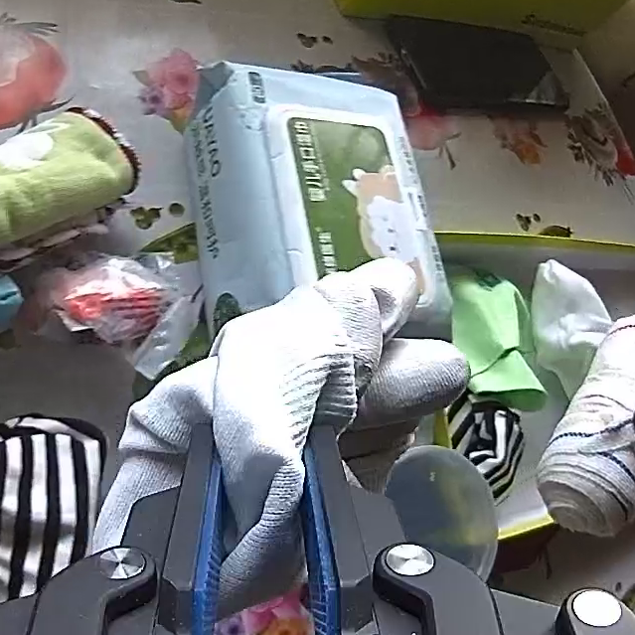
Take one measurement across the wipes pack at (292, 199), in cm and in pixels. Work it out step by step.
Physical size: about 10.0 cm
Opposite edges: (194, 197), (423, 202)
Size in pixels = sqrt((423 - 194)^2 + (202 - 197)^2) = 229 px
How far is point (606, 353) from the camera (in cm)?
19.6
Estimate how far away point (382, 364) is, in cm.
14.2
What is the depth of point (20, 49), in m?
0.287
